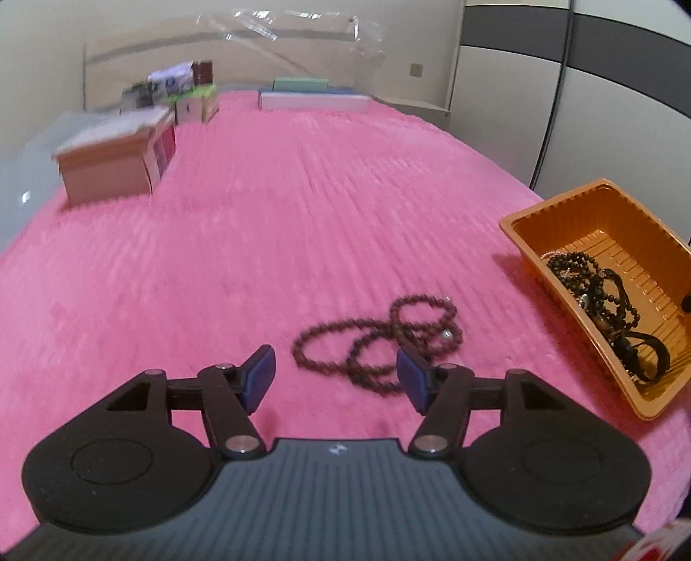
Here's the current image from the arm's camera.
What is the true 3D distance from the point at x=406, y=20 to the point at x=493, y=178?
The point at x=406, y=20 and the point at x=493, y=178 are 1589mm apart.
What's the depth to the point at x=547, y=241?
The depth at the point at x=547, y=241 is 327mm.
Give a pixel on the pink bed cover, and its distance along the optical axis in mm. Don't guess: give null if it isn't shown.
x=267, y=224, 349mm
